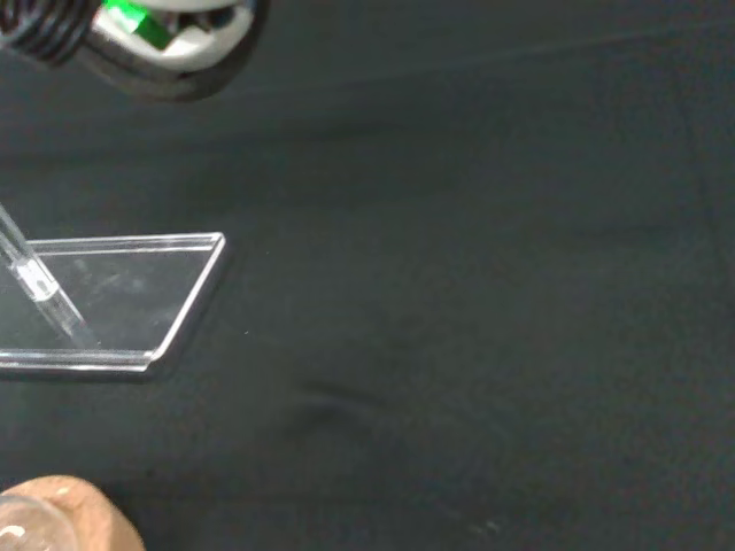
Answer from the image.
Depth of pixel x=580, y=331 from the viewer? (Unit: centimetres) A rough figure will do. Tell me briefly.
The depth of pixel x=580, y=331 is 31 centimetres.
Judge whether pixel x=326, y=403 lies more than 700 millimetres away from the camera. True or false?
false
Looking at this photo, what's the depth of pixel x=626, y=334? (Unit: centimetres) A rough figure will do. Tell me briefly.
From the viewpoint of this photo, pixel x=626, y=334 is 31 centimetres away.
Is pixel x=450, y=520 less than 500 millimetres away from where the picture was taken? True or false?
true
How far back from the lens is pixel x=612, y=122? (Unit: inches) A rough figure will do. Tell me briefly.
From the lens, pixel x=612, y=122 is about 17 inches away.
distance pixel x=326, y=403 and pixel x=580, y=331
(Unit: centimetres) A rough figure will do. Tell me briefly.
Between pixel x=326, y=403 and pixel x=580, y=331, the distance is 12 centimetres.
